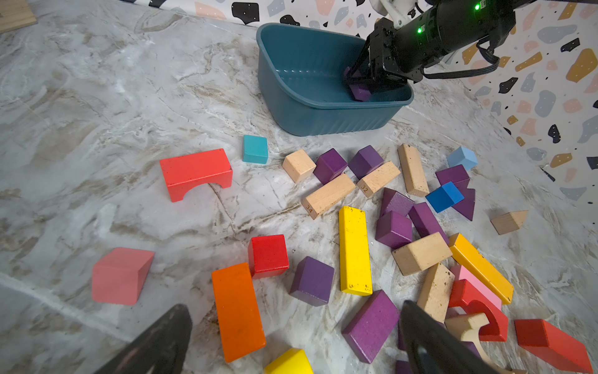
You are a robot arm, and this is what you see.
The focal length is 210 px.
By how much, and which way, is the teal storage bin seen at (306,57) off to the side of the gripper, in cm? 1.7 centimetres to the right.
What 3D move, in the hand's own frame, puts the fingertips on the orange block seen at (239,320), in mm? 41 millimetres to the left / 59 millimetres down / 34 millimetres forward.
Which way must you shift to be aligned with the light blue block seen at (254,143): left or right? Left.
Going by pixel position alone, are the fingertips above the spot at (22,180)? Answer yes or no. No.
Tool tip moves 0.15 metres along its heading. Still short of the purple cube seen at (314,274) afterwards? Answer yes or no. No.
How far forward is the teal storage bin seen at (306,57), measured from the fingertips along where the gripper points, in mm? 355 millimetres.
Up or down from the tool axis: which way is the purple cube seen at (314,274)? Down.
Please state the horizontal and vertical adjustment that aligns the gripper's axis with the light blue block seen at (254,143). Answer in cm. 5.0 centimetres to the left / 2.3 centimetres up.
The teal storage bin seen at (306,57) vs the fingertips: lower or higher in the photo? Higher.
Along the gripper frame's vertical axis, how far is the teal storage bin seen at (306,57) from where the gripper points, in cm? 11.7 centimetres up.
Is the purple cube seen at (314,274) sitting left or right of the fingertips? Right.
